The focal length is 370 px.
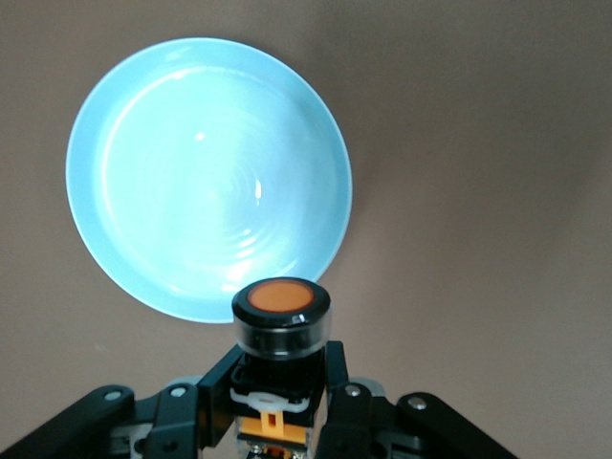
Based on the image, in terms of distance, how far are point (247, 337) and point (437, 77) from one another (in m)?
0.214

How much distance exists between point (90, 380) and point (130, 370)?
3.4 centimetres

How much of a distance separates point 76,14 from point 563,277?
385mm

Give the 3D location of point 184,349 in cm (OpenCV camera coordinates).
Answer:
(-9.7, 9.0, 28.7)

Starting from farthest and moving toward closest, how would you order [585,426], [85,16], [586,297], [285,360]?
[585,426] → [586,297] → [85,16] → [285,360]

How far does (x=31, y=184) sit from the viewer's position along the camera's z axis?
0.256 meters

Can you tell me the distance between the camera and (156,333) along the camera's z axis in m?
0.284

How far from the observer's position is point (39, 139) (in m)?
0.250

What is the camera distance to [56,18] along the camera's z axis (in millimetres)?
233

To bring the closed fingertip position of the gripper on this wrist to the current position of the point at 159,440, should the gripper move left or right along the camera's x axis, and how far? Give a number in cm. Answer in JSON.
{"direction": "left", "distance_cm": 2.6}

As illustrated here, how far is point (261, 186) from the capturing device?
0.256 metres

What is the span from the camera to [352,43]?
0.786 ft

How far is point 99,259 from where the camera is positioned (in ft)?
0.821

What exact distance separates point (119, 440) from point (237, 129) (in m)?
0.193

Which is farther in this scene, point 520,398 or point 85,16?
point 520,398

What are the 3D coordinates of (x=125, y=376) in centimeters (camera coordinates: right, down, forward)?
(-14.5, 11.3, 29.2)

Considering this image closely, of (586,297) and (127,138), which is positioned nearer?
(127,138)

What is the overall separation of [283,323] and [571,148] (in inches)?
10.00

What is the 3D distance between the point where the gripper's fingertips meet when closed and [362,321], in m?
0.131

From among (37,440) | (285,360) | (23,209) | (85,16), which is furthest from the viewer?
(23,209)

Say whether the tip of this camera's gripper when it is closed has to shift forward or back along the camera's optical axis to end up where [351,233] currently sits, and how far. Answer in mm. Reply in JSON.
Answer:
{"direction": "forward", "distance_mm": 105}

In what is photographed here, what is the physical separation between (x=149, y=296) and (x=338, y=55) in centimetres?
20.8

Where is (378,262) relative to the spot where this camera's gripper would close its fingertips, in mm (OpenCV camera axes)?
(61, -41, 110)

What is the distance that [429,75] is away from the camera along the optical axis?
0.803 feet

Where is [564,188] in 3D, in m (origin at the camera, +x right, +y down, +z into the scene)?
(0.184, -0.032, 0.264)

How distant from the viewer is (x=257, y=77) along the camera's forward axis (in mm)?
234
